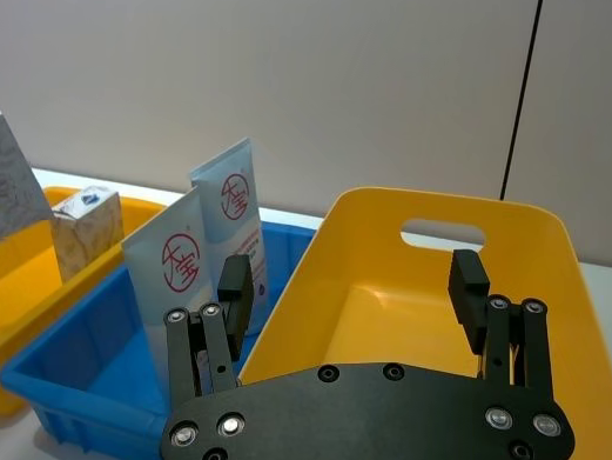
Prompt: Give me the range from the camera to the spot at (x=450, y=62).
A) 0.48 metres
B) 0.81 metres
C) 0.29 metres
Response: A

Prompt: In this picture, how far from the camera is the spot at (x=40, y=308)?
A) 0.39 metres
B) 0.61 metres
C) 1.49 metres
D) 0.95 metres
Response: A

Prompt: Which one is more in the foreground, the spot at (x=219, y=439) or the spot at (x=128, y=366)?
A) the spot at (x=219, y=439)
B) the spot at (x=128, y=366)
Response: A

Prompt: Which sits closer to the camera, the spot at (x=362, y=339) or the spot at (x=141, y=261), in this frame?
A) the spot at (x=362, y=339)
B) the spot at (x=141, y=261)
Response: B

Prompt: Give an estimate of the distance between the spot at (x=141, y=261) and the spot at (x=98, y=435).
A) 0.09 metres
B) 0.15 metres
Response: B

Prompt: How far is the spot at (x=98, y=435) from me, looking through this camera?
A) 0.34 metres
B) 0.20 metres
C) 0.11 metres
D) 0.06 metres
Response: A

Prompt: I need the actual distance from the spot at (x=362, y=339) to the spot at (x=450, y=62), not the on-screen one.
A) 0.12 metres
B) 0.31 metres
C) 0.07 metres
D) 0.19 metres
Response: B

